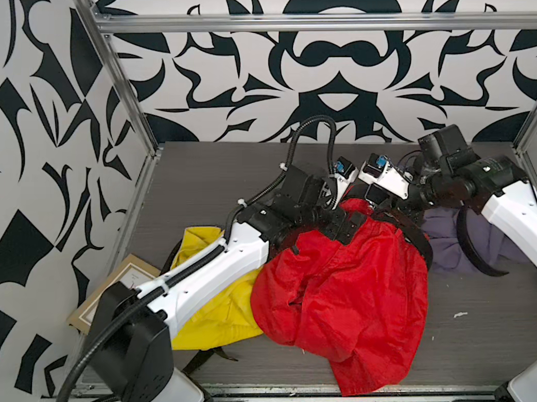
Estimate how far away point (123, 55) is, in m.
1.02
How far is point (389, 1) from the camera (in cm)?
92.6
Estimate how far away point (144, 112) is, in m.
1.16
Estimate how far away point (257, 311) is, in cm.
78.3
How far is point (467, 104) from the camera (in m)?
1.17
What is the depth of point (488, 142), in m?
1.26
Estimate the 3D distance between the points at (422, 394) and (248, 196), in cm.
55.2
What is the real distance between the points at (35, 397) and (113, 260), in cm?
34.0
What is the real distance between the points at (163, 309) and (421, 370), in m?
0.59
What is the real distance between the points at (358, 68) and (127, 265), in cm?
77.9
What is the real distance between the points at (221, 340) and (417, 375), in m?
0.41
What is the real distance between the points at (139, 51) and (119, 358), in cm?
82.2
